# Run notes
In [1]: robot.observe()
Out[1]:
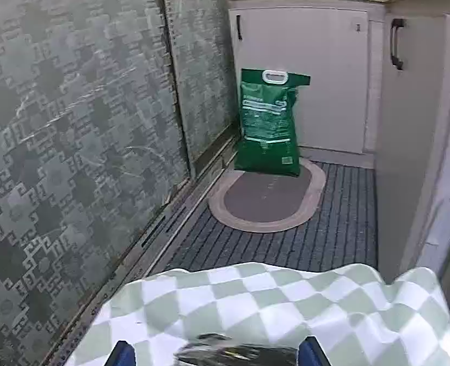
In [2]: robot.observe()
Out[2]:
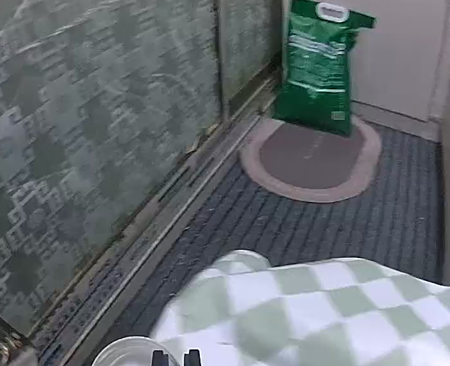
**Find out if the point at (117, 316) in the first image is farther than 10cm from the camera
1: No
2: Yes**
2

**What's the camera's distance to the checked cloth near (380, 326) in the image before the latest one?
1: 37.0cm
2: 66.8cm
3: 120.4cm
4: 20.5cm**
4

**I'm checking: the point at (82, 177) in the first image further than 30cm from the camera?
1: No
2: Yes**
2

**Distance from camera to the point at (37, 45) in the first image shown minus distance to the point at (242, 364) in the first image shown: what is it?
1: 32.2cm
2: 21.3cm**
1

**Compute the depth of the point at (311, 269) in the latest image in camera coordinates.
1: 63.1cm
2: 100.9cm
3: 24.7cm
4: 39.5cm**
3

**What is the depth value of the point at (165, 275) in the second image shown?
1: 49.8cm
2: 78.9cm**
2

